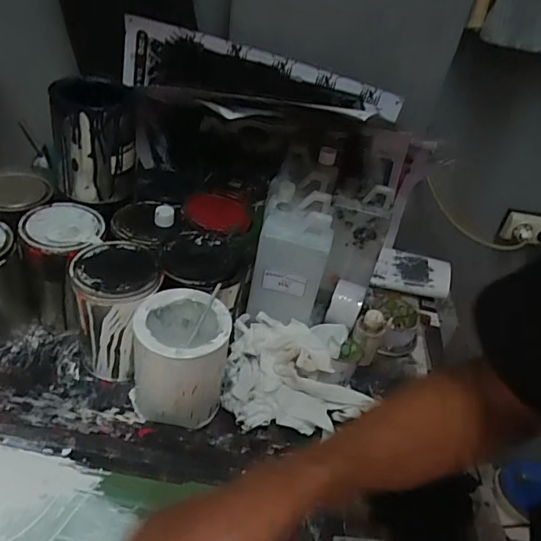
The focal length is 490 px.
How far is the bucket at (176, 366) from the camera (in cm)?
60.7
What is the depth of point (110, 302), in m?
0.587
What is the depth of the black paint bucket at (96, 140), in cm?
69.0
